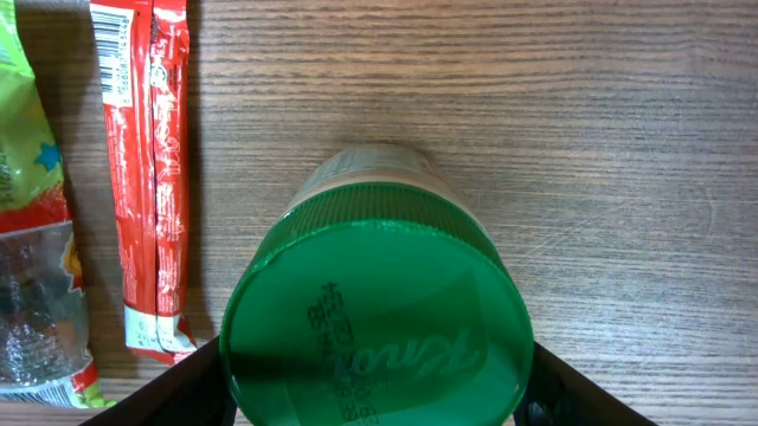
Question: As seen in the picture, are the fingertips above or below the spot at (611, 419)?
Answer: The fingertips appear above the spot at (611, 419) in the picture.

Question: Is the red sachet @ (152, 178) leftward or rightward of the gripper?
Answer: Looks like left.

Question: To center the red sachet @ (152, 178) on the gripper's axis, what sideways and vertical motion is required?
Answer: The gripper should go 8.5 centimeters left and 2.3 centimeters up.

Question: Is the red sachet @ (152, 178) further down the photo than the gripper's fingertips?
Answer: No.

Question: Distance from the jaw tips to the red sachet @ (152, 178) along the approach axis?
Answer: 6.4 centimeters or so.

